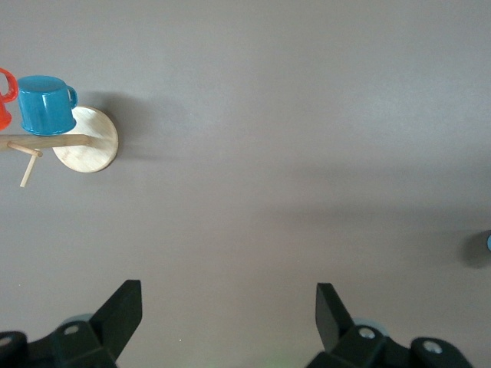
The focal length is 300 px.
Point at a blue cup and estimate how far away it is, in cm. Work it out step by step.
Position in the image: (47, 100)
Edges: (47, 76), (47, 135)
Apparent size = 135 - 76 = 59 px
Actual size ≈ 8.9 cm
Distance = focal length × actual size / apparent size = 300 × 8.9 / 59 = 45.3 cm
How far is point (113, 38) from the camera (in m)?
0.557
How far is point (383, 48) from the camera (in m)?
0.560
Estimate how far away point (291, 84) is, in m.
0.572
